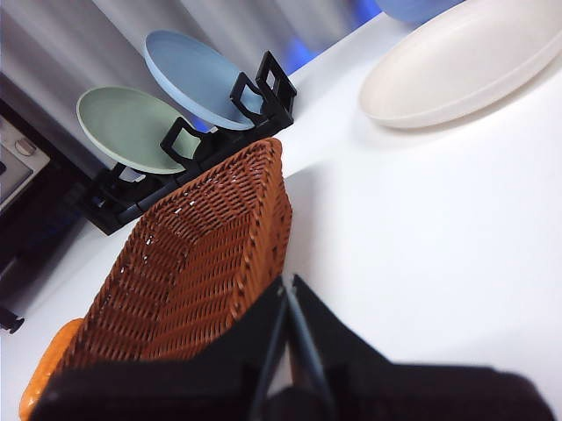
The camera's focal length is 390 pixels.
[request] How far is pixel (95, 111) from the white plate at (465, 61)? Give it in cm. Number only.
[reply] 53.4
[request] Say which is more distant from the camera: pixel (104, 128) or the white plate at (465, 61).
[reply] pixel (104, 128)
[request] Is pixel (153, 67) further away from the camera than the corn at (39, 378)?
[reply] yes
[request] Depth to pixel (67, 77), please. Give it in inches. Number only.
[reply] 31.0
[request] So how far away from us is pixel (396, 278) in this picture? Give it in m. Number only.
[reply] 0.262
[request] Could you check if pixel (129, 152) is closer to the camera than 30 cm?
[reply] no
